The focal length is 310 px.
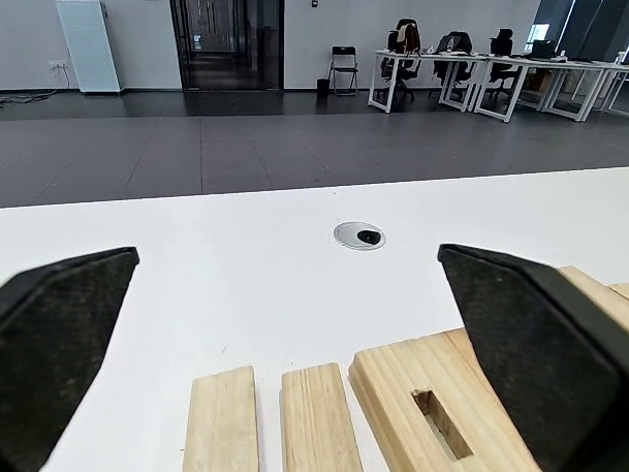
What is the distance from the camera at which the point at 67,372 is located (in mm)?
64

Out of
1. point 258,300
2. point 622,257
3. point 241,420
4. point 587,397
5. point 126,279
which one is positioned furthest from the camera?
point 622,257

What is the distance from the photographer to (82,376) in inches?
2.71

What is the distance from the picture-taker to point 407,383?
7.11 inches

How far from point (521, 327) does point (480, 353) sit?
0.056 ft

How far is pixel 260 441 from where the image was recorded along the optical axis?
0.546ft

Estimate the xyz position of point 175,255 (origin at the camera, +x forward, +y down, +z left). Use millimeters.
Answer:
(315, 20, 141)

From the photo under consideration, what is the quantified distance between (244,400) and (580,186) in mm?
668

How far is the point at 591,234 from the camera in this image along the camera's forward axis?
413 millimetres

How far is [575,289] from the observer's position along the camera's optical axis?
0.193 feet

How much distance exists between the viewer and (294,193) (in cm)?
46.6

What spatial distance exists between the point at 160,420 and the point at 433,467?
148 millimetres

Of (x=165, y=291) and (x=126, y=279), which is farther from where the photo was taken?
(x=165, y=291)

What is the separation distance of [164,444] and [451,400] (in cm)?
16.0

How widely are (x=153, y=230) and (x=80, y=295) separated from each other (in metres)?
0.312

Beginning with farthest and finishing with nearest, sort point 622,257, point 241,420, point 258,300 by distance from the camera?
1. point 622,257
2. point 258,300
3. point 241,420

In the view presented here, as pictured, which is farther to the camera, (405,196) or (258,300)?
(405,196)

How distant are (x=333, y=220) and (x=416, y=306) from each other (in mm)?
164

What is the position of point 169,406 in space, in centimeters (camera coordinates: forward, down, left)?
(18.3, 10.2, 8.7)

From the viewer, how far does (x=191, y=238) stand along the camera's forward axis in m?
0.345

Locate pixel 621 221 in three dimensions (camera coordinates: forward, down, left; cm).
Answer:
(45.6, -2.0, -44.1)

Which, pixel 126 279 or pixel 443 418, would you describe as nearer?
pixel 126 279

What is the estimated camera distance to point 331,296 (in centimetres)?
27.7
